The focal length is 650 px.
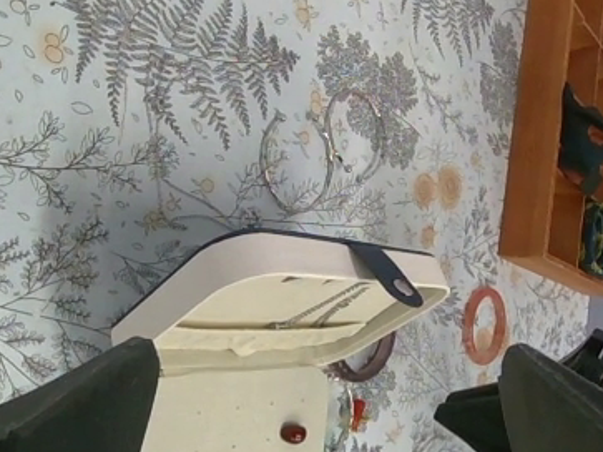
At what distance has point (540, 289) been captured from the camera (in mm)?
714

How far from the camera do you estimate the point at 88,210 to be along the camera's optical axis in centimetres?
32.5

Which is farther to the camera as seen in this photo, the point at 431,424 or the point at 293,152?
the point at 431,424

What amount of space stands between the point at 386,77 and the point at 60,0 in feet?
0.842

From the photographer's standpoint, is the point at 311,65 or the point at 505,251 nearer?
the point at 311,65

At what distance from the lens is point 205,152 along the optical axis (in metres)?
0.376

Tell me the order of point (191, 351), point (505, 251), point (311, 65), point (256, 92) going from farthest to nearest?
point (505, 251) → point (311, 65) → point (256, 92) → point (191, 351)

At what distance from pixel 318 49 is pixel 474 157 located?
22.4cm

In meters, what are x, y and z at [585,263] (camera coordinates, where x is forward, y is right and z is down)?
(0.668, 0.302, 0.040)

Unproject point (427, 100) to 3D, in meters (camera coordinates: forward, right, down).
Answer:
(0.544, 0.106, -0.104)

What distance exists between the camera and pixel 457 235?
0.580 m

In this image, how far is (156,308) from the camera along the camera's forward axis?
10.55 inches

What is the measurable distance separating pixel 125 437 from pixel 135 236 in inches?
8.76

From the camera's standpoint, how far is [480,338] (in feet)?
2.005

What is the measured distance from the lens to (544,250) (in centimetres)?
60.5

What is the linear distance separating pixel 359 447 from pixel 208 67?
11.56 inches

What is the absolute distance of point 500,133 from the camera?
63.8 cm

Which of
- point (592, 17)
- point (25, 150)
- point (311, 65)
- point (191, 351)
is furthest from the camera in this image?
point (592, 17)

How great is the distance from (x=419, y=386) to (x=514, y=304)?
0.613ft

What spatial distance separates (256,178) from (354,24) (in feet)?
0.492

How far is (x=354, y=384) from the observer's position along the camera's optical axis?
0.474 metres

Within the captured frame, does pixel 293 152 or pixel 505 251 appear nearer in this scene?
pixel 293 152

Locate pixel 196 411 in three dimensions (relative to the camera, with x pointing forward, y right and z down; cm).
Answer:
(32.7, -5.3, 9.5)
